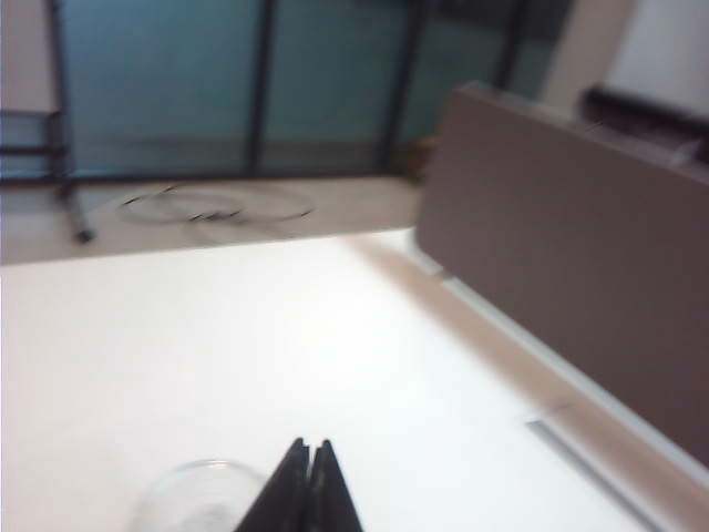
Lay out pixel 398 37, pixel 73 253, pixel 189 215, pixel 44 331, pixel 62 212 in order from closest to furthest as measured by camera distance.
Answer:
pixel 44 331
pixel 73 253
pixel 62 212
pixel 189 215
pixel 398 37

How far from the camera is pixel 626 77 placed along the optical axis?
1755mm

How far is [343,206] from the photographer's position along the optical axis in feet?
9.91

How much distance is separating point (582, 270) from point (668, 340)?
0.443 ft

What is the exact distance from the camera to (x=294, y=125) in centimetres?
296.7

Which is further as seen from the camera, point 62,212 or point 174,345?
point 62,212

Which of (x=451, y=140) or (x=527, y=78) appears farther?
(x=527, y=78)

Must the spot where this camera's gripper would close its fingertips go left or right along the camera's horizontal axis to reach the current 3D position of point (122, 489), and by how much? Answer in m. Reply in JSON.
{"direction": "left", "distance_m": 0.206}

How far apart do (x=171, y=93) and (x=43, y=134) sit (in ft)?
1.99

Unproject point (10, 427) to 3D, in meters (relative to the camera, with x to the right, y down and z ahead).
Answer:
(-0.340, 0.158, 0.489)

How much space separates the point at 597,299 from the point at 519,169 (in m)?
0.22

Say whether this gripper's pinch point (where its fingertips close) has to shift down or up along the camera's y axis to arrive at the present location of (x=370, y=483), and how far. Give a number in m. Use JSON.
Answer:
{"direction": "down", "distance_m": 0.186}

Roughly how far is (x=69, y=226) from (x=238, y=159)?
101.6cm

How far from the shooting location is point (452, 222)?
2.886 ft

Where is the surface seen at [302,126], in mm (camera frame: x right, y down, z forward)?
(-344, -816, 2993)

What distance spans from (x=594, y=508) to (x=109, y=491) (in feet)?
1.60

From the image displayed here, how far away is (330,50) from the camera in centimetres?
281.5

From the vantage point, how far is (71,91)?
2.29 m

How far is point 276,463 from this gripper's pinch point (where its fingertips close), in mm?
456

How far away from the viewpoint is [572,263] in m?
0.71

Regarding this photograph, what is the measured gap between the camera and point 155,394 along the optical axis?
563mm

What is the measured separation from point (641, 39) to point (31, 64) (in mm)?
2074

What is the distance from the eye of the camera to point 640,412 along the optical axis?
0.66 meters

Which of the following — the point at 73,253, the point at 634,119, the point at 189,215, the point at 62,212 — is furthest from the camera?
the point at 189,215

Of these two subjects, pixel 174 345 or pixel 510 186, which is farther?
pixel 510 186

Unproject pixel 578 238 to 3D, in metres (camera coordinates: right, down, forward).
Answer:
(0.298, -0.035, 0.692)

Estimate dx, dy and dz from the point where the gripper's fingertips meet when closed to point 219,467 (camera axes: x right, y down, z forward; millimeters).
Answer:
(-89, 104, 256)
